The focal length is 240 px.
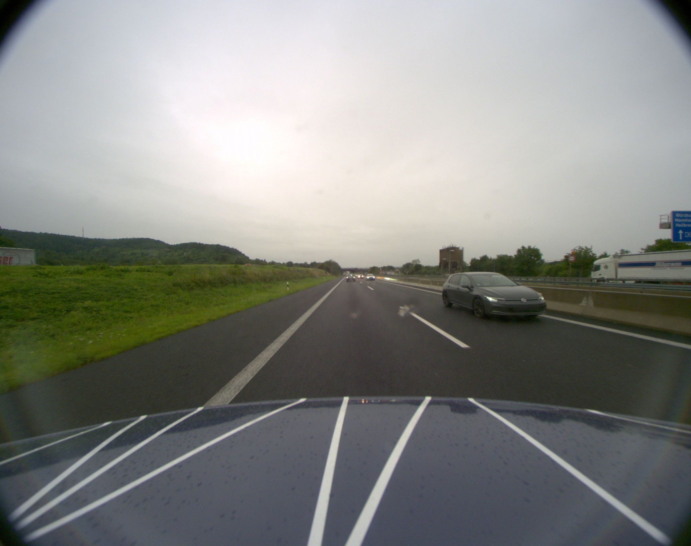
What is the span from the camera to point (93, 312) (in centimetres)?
871

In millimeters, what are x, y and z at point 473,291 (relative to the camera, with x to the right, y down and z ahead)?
(4546, 571, 8743)

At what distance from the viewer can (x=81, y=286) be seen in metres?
10.9

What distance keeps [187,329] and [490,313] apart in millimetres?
10013

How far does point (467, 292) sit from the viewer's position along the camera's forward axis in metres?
8.75

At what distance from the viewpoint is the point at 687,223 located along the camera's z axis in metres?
26.9

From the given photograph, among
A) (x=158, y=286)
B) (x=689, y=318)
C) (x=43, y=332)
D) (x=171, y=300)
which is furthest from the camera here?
(x=158, y=286)

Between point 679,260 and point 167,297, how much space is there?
42.5 m

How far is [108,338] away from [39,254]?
40104 mm

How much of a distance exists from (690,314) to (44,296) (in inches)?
720

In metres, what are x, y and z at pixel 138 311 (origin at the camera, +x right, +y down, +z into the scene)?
(-8.58, 1.47, 10.00)

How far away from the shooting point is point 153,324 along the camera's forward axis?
901 centimetres

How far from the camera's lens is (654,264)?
2494 centimetres

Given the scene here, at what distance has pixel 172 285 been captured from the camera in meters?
14.1

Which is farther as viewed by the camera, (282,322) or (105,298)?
(105,298)

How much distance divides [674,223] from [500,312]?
37290 millimetres

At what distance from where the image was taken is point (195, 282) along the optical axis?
1569cm

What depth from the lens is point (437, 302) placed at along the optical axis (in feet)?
37.1

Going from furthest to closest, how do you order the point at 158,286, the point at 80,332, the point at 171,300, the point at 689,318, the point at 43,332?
the point at 158,286 > the point at 171,300 > the point at 80,332 > the point at 43,332 > the point at 689,318

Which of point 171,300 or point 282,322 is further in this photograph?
point 171,300

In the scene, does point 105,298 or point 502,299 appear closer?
point 502,299

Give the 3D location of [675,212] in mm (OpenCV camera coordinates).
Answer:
(36576, -7053, 27014)

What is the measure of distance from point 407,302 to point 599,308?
24.2 ft
